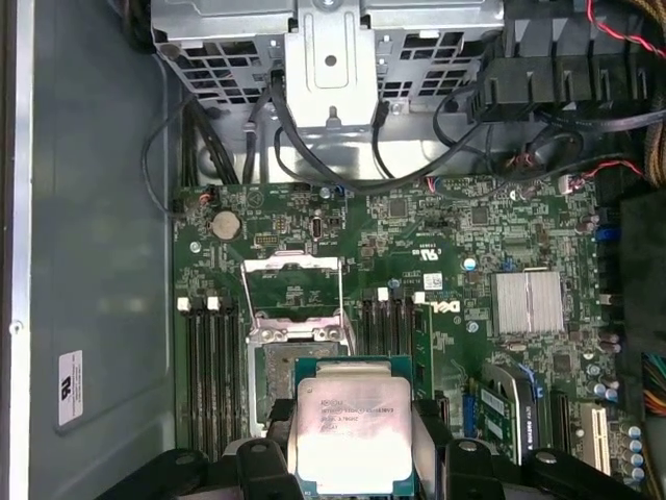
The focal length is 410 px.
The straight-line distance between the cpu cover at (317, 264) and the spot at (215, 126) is 150 mm.
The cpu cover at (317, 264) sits 249 mm from the camera.
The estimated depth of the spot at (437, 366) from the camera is 288 mm.
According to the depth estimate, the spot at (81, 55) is 193 mm from the camera.
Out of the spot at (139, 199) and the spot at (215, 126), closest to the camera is the spot at (139, 199).
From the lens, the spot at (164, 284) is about 286 mm away.
